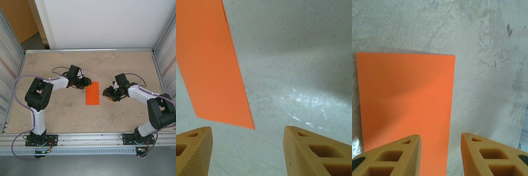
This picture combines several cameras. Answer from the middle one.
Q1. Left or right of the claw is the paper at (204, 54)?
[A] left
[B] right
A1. A

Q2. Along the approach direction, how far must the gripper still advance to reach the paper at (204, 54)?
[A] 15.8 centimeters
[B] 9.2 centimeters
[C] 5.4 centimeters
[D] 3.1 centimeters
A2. B

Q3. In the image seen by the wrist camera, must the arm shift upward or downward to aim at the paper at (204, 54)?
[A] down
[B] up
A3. B

